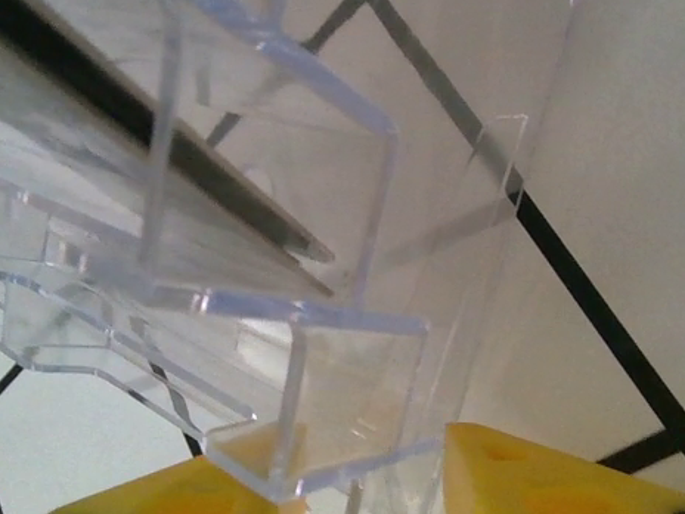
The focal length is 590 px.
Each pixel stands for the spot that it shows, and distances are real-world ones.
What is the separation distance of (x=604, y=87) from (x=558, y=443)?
0.06 m

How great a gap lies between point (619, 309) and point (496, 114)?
0.04 m

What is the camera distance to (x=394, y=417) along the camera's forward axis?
0.11 m

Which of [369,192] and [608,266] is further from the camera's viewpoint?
[369,192]

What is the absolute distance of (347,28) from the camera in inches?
4.75

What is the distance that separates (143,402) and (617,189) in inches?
5.01

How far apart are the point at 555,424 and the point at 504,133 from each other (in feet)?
0.17

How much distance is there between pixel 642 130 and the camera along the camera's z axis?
3.55 inches

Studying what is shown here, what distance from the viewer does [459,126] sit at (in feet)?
0.35

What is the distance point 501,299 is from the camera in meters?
0.10

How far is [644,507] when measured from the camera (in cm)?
6.4

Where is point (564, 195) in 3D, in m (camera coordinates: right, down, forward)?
(0.038, -0.010, 0.097)

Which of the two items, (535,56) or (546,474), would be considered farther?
(535,56)

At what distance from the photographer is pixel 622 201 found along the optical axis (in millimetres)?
92

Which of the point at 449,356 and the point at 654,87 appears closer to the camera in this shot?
the point at 654,87

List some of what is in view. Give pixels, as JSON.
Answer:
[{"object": "clear tray", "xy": [331, 179]}, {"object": "dark thin strip", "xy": [228, 185]}]

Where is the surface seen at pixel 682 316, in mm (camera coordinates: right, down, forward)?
(52, 9, 88)

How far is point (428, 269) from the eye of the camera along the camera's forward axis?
0.11 m
